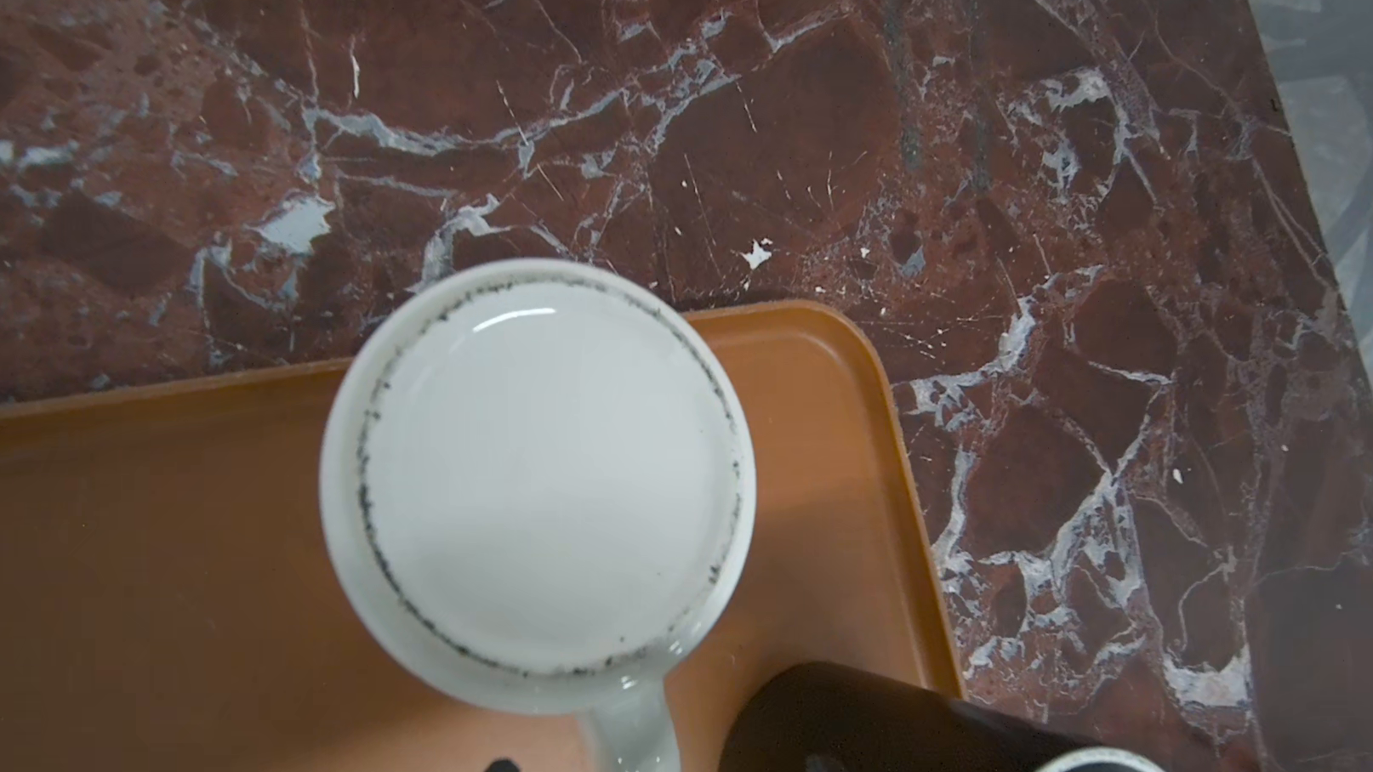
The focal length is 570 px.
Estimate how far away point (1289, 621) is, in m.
0.299
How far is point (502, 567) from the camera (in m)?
0.101
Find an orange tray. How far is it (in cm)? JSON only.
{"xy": [159, 771], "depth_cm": 14.5}
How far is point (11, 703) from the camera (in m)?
0.139
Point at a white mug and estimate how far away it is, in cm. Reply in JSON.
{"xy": [539, 473], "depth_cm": 10.5}
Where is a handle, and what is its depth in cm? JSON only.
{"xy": [629, 735], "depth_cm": 11.5}
